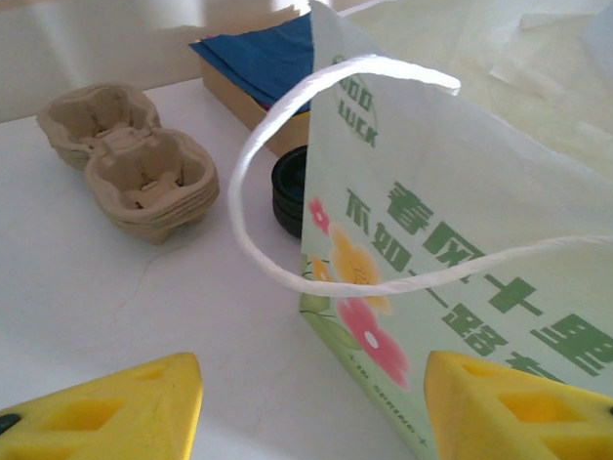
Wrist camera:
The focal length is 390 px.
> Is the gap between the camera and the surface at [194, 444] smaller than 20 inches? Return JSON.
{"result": true}
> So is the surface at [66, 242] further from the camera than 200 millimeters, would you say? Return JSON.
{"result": true}
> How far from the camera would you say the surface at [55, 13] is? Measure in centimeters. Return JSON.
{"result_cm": 45.9}
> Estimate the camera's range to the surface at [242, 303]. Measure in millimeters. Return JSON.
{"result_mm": 347}
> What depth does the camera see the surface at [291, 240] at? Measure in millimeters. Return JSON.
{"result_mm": 394}
